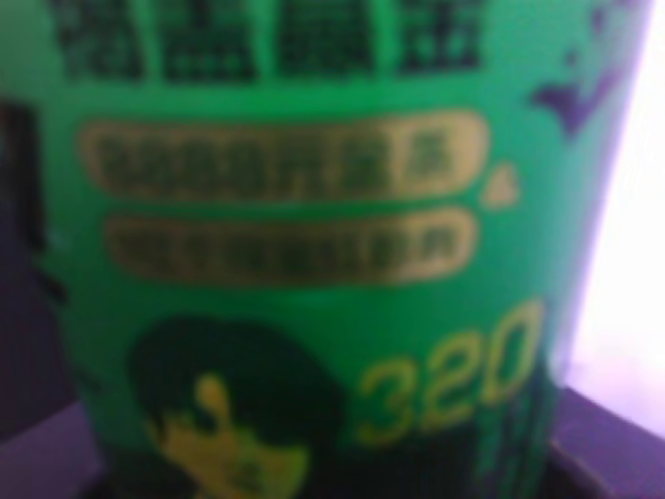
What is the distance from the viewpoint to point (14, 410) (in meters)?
0.22

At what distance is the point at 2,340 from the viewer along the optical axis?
23.9cm
